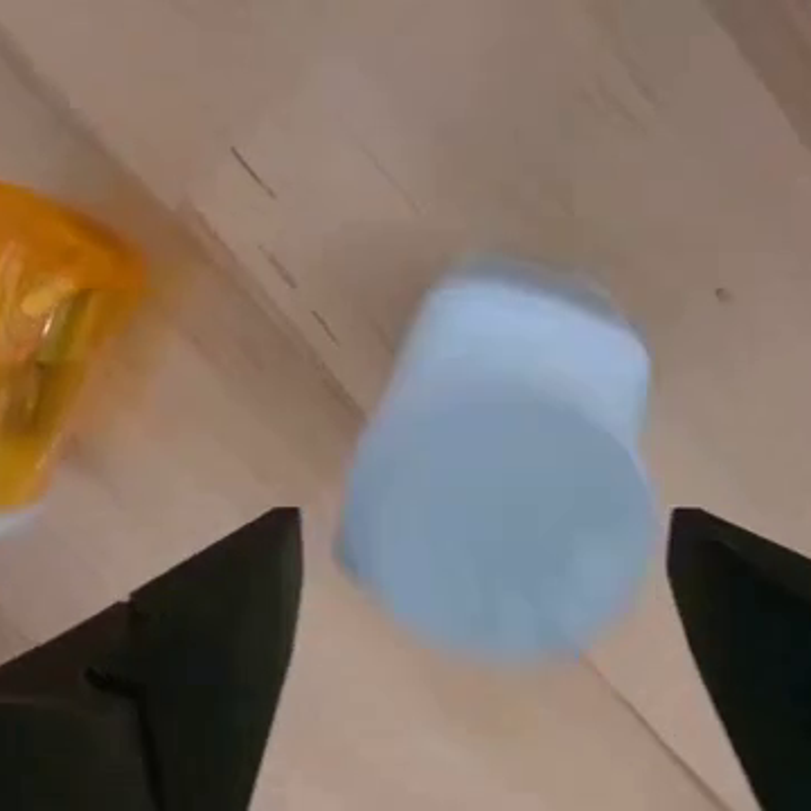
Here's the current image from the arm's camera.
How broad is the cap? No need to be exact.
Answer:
approximately 4 centimeters
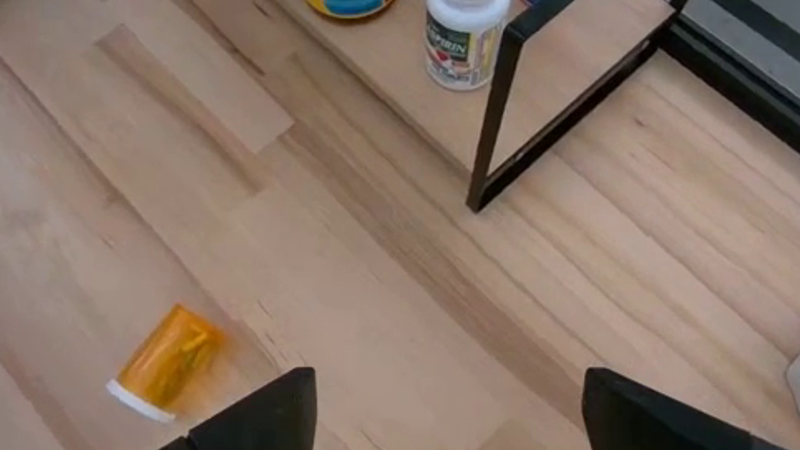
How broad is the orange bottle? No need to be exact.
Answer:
approximately 4 centimeters
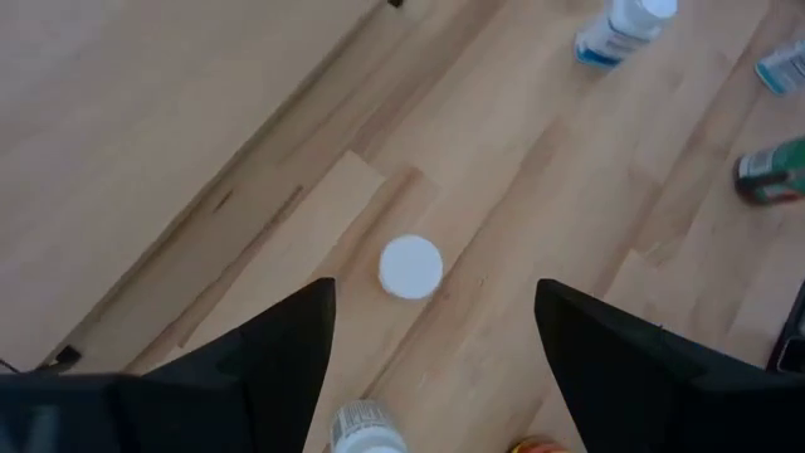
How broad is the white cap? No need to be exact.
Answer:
approximately 4 centimeters
